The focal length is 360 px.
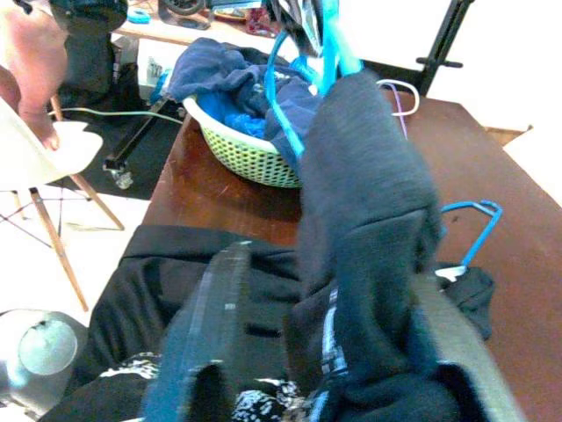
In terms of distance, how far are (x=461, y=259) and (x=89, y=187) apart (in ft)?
3.907

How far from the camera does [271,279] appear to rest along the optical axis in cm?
33.9

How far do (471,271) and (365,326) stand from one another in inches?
13.30

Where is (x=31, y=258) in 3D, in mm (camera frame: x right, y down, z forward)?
(-900, 193, 1258)

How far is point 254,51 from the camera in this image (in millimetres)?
538

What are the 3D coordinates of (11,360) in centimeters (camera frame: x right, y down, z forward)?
(-23.9, 13.8, 31.1)

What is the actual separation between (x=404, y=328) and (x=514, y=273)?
44.1 cm

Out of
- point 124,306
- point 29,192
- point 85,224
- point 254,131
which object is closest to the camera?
point 124,306

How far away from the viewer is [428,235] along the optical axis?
7.9cm

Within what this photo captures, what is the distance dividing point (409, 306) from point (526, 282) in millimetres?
442

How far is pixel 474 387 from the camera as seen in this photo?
0.201 ft

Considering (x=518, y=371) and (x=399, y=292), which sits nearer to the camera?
(x=399, y=292)

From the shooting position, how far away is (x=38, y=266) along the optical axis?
1.233 meters

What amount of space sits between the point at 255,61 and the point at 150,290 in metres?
0.380

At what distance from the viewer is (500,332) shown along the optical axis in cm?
36.2

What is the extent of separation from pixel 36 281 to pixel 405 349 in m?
1.422

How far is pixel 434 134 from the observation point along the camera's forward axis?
69.4 centimetres

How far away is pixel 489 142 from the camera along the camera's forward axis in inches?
28.00

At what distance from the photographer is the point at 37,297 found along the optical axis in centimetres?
114.0

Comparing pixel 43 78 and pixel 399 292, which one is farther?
pixel 43 78

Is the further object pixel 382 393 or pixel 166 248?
pixel 166 248

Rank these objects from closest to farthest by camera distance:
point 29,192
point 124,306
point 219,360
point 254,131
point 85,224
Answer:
point 219,360
point 124,306
point 254,131
point 29,192
point 85,224

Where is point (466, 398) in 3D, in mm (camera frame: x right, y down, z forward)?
(32, 34, 62)
